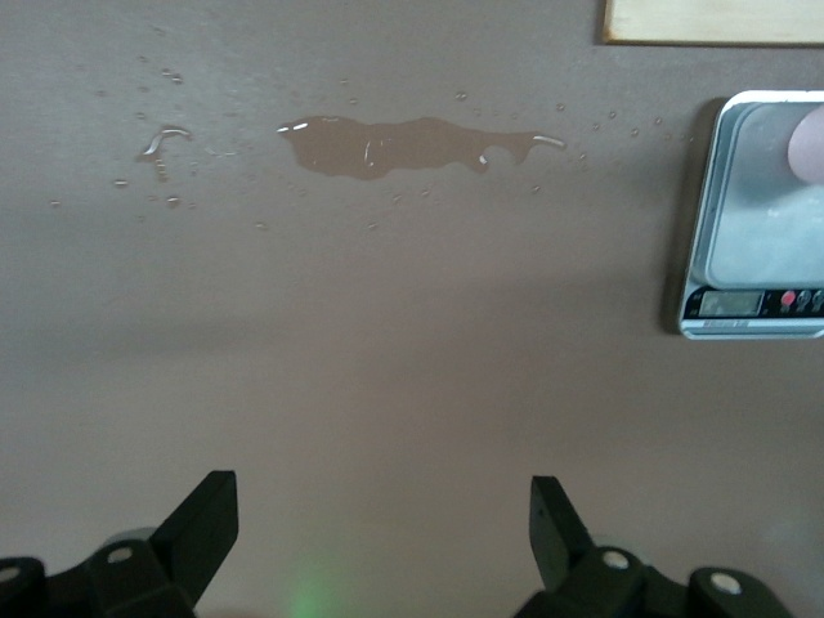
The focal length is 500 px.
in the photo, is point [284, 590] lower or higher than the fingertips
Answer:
Lower.
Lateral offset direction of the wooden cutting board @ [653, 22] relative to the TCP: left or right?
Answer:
Right.
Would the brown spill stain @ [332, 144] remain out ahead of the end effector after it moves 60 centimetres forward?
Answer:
No.
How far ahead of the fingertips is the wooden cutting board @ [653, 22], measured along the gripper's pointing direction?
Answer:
Approx. 8.7 inches.
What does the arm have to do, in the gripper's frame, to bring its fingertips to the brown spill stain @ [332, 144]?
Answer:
2.2 inches to the left, 6.9 inches up, 9.8 inches forward.
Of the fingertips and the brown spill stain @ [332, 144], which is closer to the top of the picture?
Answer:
The brown spill stain @ [332, 144].
